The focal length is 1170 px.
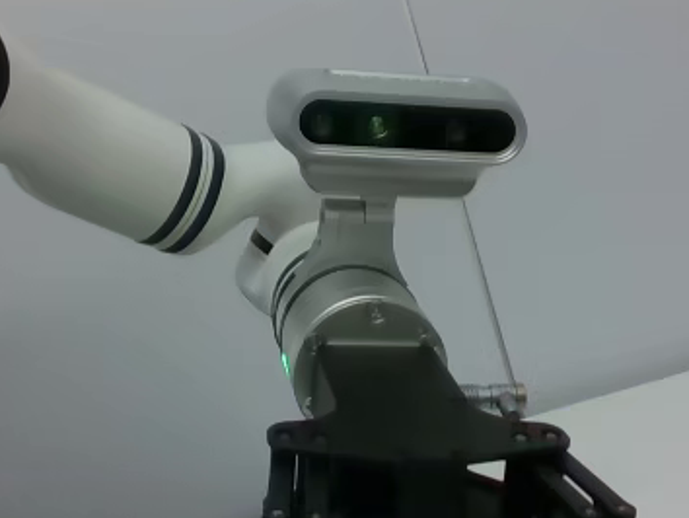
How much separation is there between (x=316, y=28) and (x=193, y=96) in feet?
0.33

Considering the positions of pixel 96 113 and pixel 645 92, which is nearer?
pixel 96 113

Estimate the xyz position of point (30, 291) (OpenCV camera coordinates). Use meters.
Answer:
(-0.226, 0.023, 0.855)

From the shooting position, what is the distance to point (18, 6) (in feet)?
2.72

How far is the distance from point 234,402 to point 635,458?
29.9cm

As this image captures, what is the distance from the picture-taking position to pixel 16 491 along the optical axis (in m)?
0.87

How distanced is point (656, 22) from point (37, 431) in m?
0.53

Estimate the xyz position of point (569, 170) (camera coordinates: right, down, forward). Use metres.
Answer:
(0.162, -0.064, 0.850)

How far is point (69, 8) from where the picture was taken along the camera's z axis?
83.0 centimetres

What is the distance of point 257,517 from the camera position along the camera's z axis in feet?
2.87

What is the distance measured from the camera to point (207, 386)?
2.837ft

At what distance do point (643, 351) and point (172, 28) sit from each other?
1.353 feet

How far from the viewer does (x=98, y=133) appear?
0.53 m

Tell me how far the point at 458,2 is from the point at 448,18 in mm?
13

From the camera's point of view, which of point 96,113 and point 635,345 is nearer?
point 96,113

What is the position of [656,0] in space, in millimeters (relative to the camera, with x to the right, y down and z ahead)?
(220, -182, 836)

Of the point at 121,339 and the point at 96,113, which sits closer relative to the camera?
the point at 96,113

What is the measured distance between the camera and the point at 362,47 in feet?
2.75

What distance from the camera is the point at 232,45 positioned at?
83.6 cm

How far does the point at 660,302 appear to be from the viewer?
0.86 meters

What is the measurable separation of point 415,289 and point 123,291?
212 millimetres
